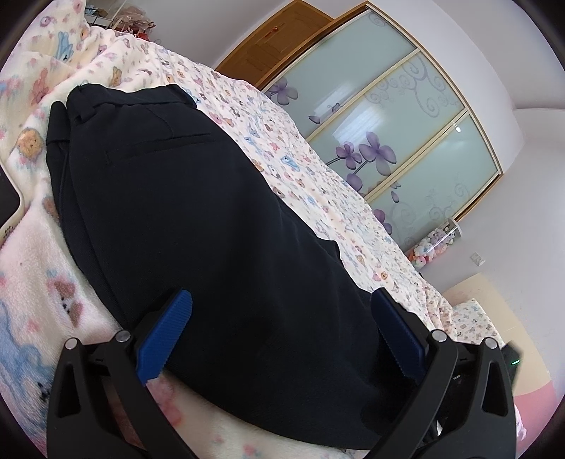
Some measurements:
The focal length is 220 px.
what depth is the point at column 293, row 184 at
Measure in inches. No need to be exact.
around 18 inches
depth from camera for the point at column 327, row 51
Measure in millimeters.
around 1668 millimeters
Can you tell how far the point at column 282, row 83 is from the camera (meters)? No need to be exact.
around 1.92 meters
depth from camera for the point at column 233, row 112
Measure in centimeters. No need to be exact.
around 43 centimeters
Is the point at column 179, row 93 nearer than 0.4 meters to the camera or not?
yes
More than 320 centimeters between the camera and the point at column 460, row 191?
no
